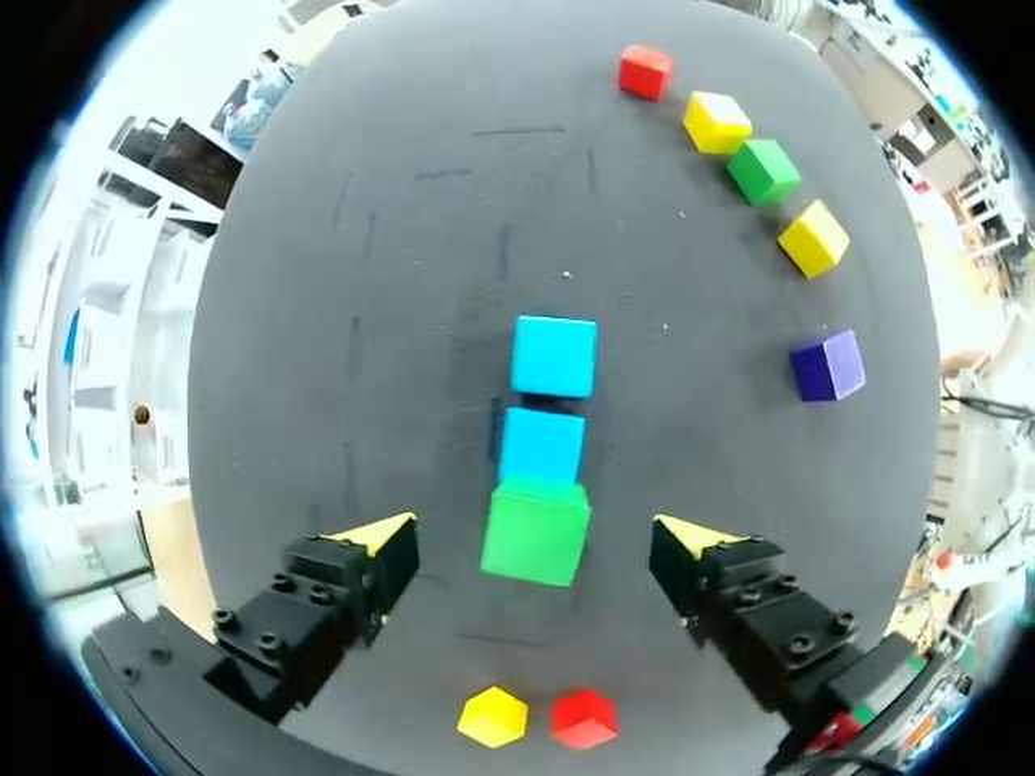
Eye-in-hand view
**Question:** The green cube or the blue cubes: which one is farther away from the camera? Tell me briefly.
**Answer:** The blue cubes, I'd say.

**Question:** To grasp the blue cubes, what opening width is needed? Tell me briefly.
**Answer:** It's about 31 millimeters across.

